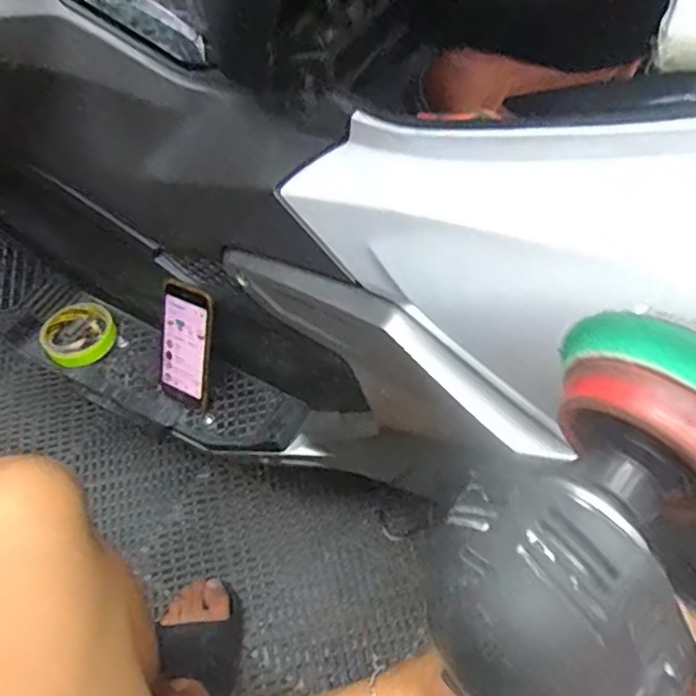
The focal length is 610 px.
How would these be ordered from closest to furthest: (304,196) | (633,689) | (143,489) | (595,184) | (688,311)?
(633,689), (688,311), (595,184), (304,196), (143,489)

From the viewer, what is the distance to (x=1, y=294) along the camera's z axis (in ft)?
2.347

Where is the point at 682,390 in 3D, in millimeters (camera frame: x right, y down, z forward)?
(105, 13, 192)

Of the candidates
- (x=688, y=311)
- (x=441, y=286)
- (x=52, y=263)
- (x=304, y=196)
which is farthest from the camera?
(x=52, y=263)

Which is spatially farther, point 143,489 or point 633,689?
point 143,489

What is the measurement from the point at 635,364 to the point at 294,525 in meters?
0.746

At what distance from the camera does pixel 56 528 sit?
38.4 cm

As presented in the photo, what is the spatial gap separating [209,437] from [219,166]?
279 mm

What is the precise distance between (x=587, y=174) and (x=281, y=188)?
22.1 centimetres

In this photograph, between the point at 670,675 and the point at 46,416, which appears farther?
the point at 46,416

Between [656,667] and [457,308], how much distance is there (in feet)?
0.794

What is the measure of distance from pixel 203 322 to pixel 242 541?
0.393 m

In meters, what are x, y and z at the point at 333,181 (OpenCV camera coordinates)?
(-0.010, -0.112, 0.413)

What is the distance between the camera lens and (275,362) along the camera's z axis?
2.199 ft

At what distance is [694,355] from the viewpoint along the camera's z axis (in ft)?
0.619

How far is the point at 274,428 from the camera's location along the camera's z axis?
641 mm

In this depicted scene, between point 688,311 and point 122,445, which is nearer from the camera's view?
point 688,311

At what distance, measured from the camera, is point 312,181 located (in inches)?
16.73

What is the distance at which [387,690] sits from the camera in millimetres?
304

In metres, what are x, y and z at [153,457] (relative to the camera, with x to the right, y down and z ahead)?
(-0.298, 0.168, 0.937)

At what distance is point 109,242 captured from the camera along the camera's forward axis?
762 mm

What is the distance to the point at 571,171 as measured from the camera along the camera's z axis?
0.295 m

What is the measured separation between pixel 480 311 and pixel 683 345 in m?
0.193
